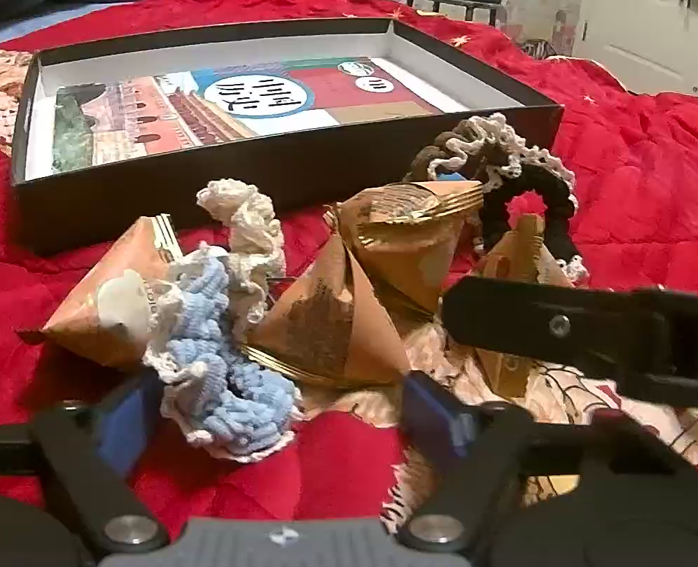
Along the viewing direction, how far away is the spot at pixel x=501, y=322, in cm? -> 14.4 centimetres.
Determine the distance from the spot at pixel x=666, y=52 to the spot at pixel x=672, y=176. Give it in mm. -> 2807 millimetres.
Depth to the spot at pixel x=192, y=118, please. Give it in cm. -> 31.7 centimetres.
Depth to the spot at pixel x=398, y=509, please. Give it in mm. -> 135 millimetres.
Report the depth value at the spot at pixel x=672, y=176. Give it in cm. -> 30.3 centimetres.
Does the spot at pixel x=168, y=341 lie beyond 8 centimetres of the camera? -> Yep.
